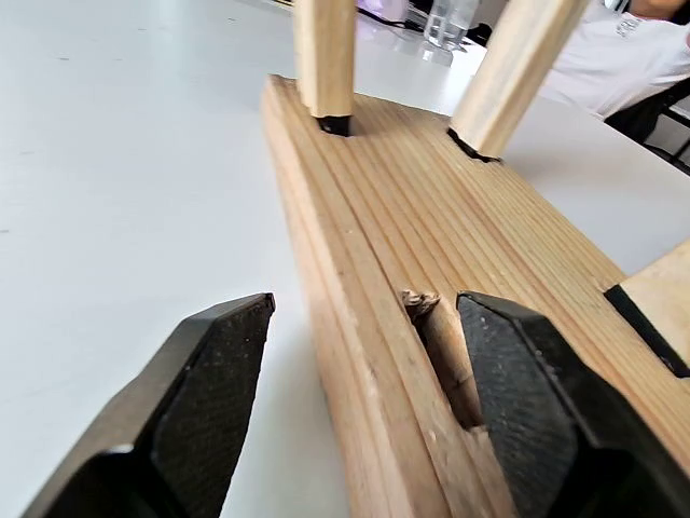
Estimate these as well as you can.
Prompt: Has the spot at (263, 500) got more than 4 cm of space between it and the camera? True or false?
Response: true

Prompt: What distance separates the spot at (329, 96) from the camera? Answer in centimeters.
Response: 15.9 cm

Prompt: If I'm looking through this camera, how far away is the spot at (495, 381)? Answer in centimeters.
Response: 7.6 cm

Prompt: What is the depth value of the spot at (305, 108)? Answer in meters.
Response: 0.172 m

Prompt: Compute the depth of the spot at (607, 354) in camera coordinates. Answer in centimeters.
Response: 12.2 cm

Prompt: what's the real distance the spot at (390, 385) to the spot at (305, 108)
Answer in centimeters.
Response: 15.1 cm

